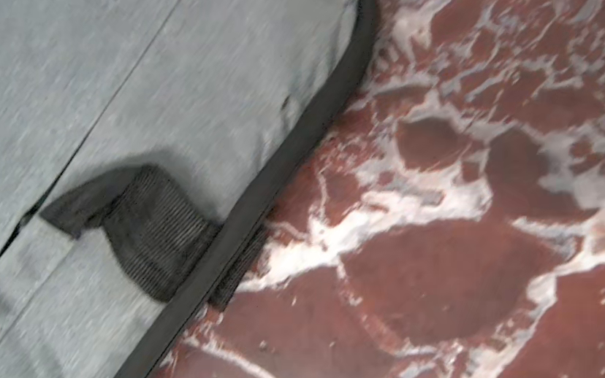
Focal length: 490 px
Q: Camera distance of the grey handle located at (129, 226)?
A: The grey handle located at (129, 226) sits about 20.1 cm away.
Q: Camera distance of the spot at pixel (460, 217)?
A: The spot at pixel (460, 217) sits about 19.6 cm away.
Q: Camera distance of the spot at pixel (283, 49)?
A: The spot at pixel (283, 49) sits about 20.0 cm away.
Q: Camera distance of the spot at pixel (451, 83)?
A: The spot at pixel (451, 83) sits about 20.1 cm away.
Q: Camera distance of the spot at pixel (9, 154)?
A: The spot at pixel (9, 154) sits about 20.8 cm away.
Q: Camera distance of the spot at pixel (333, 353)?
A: The spot at pixel (333, 353) sits about 20.5 cm away.
